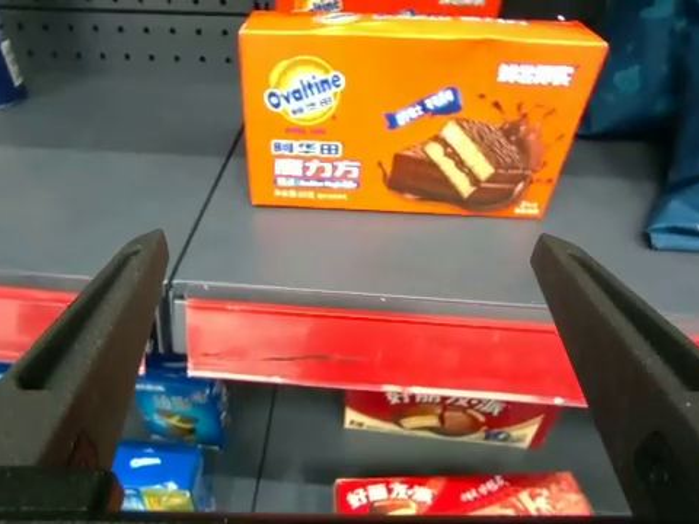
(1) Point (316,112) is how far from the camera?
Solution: 26 cm
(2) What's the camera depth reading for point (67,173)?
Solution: 31 cm
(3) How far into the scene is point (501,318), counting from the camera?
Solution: 24 cm
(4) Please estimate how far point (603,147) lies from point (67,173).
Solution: 40 cm
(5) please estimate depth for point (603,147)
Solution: 39 cm
